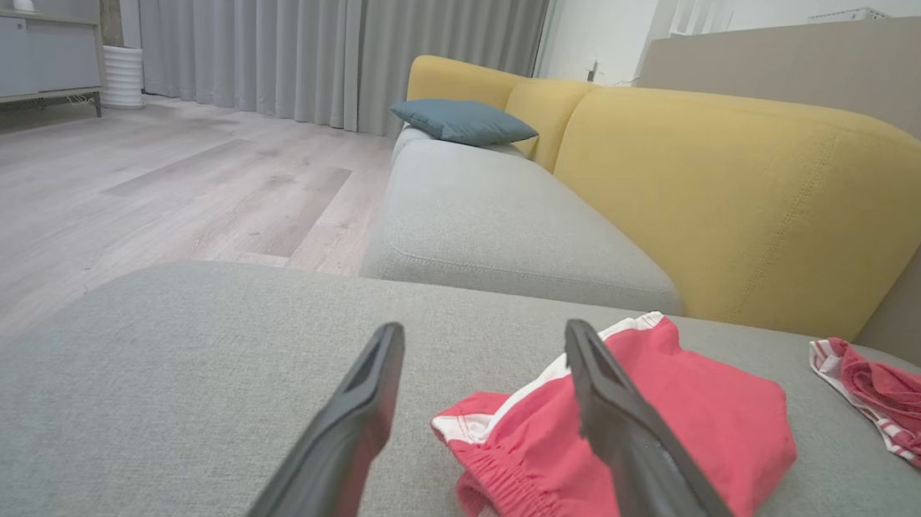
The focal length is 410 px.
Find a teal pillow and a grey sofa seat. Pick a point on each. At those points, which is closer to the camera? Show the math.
Teal pillow: pixel (468, 122), depth ≈ 161.6 cm
Grey sofa seat: pixel (125, 424), depth ≈ 22.9 cm
Comparison: 22.9 < 161.6
Closer to the camera: grey sofa seat
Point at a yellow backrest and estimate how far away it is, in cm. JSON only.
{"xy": [773, 195], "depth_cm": 62.8}
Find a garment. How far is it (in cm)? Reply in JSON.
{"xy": [535, 493], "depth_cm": 16.7}
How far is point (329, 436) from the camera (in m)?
0.071
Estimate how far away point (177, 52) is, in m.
3.028
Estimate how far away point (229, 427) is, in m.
0.240
